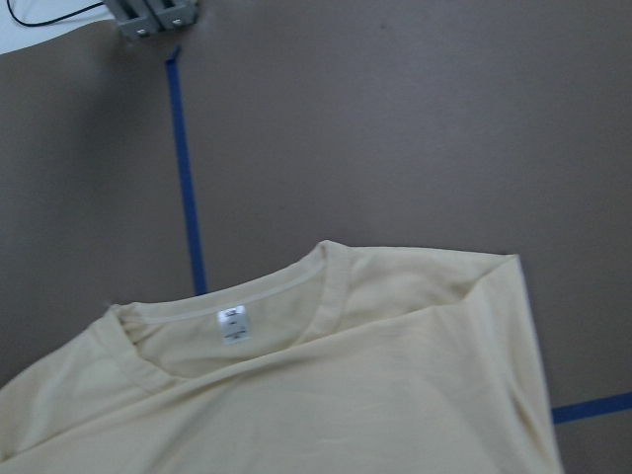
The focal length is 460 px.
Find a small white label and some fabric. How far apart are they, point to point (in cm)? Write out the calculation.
Small white label: at (231, 320), depth ≈ 34.6 cm
Fabric: at (385, 359), depth ≈ 32.6 cm
Offset across the image ≈ 11.6 cm
Depth offset = 34.6 - 32.6 = 2.0 cm
Distance = √(offset across the image² + depth offset²) = √(11.6² + 2.0²) = 11.8 cm
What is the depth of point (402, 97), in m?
0.37
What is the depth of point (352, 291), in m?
0.34
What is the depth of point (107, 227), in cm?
37.8
